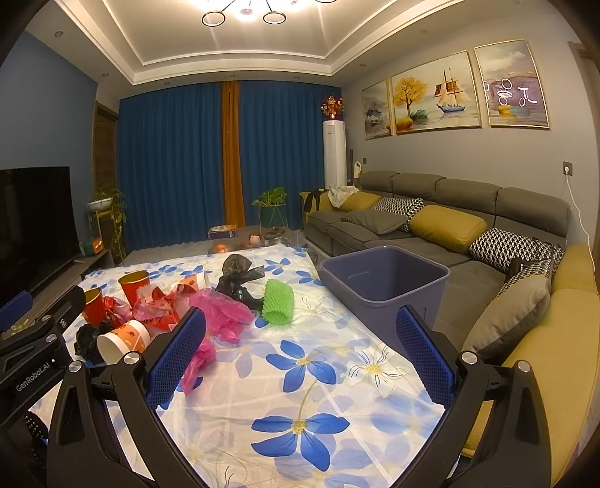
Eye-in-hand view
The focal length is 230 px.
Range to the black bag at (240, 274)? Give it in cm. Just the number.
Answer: 45.2
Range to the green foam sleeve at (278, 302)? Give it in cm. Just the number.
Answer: 42.6
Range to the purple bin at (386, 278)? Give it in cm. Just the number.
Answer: 60.9
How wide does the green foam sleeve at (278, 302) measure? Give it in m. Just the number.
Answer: 0.060
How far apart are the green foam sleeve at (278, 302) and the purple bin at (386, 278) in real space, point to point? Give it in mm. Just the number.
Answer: 337
